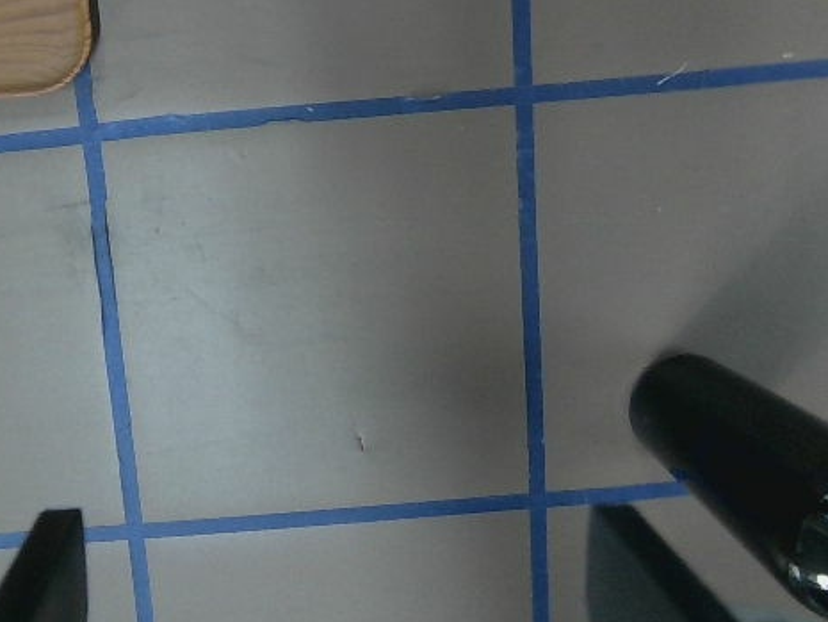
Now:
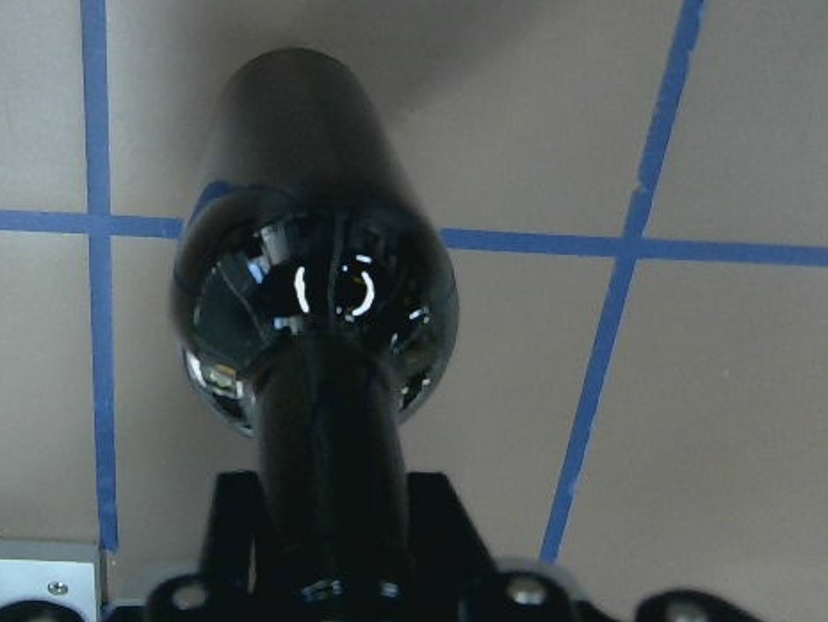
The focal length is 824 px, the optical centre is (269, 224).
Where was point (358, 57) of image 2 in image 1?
[718, 355]
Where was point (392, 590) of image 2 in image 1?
moved
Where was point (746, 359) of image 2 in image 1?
out of view
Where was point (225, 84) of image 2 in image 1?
[626, 386]
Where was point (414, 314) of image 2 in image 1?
out of view
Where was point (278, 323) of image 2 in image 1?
out of view
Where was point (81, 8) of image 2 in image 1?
[522, 347]
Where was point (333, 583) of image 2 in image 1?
moved
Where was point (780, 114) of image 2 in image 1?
out of view
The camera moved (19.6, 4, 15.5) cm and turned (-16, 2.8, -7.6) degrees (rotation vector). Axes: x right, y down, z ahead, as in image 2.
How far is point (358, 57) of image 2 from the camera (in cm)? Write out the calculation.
Same point in image 1: (718, 355)
Lens distortion: small
With the camera's turn undone = (718, 355) rotated by (16, -2.8, 7.6) degrees = (656, 177)
Shift in x = 656 - 358 = 298 px
Pixels from centre = 656 - 269 = 387 px
Depth = (focal length * move right - pixels from centre * move ahead) / shift = (824 * 19.6 - 387 * 15.5) / 298 = (16150.4 - 5998.5) / 298 = 10151.9 / 298 = 34.1 cm
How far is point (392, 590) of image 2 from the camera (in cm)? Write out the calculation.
Same point in image 1: it moved, so can't triangulate
Depth: about 11.6 cm
